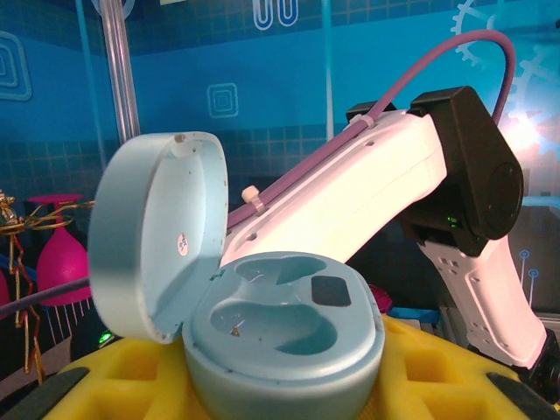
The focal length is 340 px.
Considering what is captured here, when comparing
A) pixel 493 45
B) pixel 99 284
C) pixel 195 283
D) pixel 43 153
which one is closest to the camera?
pixel 99 284

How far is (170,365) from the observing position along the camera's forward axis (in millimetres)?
65

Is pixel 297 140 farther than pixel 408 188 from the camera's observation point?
Yes

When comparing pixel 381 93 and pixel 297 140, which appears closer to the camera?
pixel 381 93

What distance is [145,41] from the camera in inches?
31.74

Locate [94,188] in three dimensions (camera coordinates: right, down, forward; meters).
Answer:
(-0.426, -0.048, 0.779)

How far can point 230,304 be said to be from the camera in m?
0.073

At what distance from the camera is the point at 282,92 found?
740mm

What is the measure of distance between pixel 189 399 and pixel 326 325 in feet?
0.094

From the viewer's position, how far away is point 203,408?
0.208 feet

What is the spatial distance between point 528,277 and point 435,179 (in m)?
0.616

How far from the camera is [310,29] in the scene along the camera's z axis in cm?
69.7

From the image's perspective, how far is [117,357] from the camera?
0.066 meters

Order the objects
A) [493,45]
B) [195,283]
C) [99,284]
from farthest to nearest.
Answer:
[493,45] > [195,283] > [99,284]

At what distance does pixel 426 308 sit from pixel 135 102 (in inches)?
33.12

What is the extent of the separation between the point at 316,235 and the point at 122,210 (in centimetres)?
14.3

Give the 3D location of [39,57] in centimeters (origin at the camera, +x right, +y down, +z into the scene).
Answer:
(-46.6, -29.5, 65.4)

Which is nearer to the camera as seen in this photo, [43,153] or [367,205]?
[367,205]

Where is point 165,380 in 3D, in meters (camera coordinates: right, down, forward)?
(-0.021, 0.031, 0.061)

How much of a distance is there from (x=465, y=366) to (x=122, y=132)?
91.0cm

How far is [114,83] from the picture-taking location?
2.675ft

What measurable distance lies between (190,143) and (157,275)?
1.19 inches

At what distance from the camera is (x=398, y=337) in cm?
7.4
